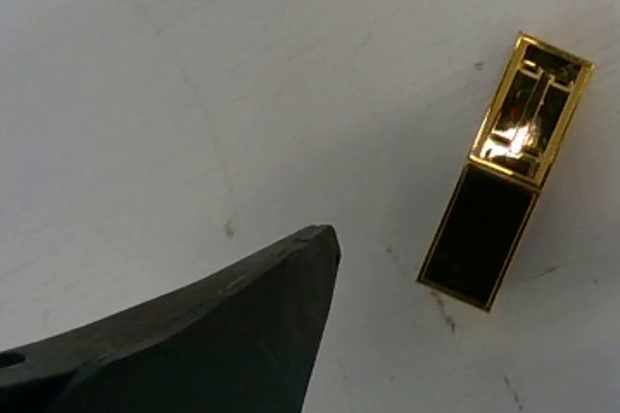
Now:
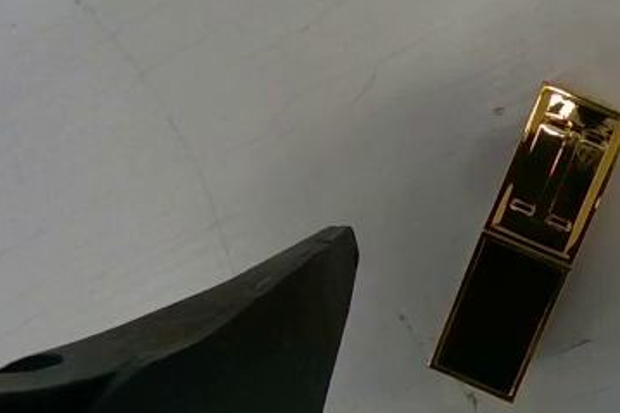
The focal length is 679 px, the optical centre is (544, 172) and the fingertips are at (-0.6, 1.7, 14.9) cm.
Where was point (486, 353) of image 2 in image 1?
[466, 268]
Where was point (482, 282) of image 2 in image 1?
[465, 204]
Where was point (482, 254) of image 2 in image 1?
[465, 180]
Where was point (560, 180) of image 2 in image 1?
[532, 117]
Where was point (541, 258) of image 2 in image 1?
[515, 184]
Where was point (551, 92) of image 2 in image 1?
[526, 42]
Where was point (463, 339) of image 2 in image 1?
[447, 255]
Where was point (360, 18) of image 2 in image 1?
out of view
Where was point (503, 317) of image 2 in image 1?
[483, 234]
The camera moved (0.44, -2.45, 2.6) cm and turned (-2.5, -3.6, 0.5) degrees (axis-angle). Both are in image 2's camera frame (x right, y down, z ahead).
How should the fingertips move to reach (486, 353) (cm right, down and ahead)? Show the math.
In image 1: (466, 268)
Lens distortion: small
With the camera's turn undone = (466, 268) rotated by (2.5, 3.6, -0.5) degrees = (510, 238)
Parallax in y = 238 − 353 = -115 px
Pixels from centre = 238 − 172 = 66 px
Depth = (focal length × move down − pixels from centre × move ahead) / parallax = (679 × (-2.45) − 66 × 2.6) / (-115) = (-1663.55 − 171.6) / (-115) = -1835.15 / (-115) = 16.0 cm
Right of the camera = (x − centre x) × depth / focal length = (486 − 544) × 16.0 / 679 = -1.4 cm
Down from the camera = (y − centre y) × depth / focal length = (353 − 172) × 16.0 / 679 = 4.3 cm
From the fingertips = (right, down, depth) − fingertips = (-1.4, 4.3, 16.0) − (-0.6, 1.7, 14.9) = (-0.8, 2.6, 1.1) cm
Would closing now pinch that exact spot? no
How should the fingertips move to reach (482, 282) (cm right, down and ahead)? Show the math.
In image 1: (465, 204)
Lens distortion: small
With the camera's turn undone = (465, 204) rotated by (2.5, 3.6, -0.5) degrees = (508, 175)
Parallax in y = 175 − 282 = -107 px
Pixels from centre = 175 − 172 = 3 px
Depth = (focal length × move down − pixels from centre × move ahead) / parallax = (679 × (-2.45) − 3 × 2.6) / (-107) = (-1663.55 − 7.8) / (-107) = -1671.35 / (-107) = 15.6 cm
Right of the camera = (x − centre x) × depth / focal length = (482 − 544) × 15.6 / 679 = -1.4 cm
Down from the camera = (y − centre y) × depth / focal length = (282 − 172) × 15.6 / 679 = 2.5 cm
From the fingertips = (right, down, depth) − fingertips = (-1.4, 2.5, 15.6) − (-0.6, 1.7, 14.9) = (-0.8, 0.8, 0.7) cm
Would closing now pinch that exact spot? maybe
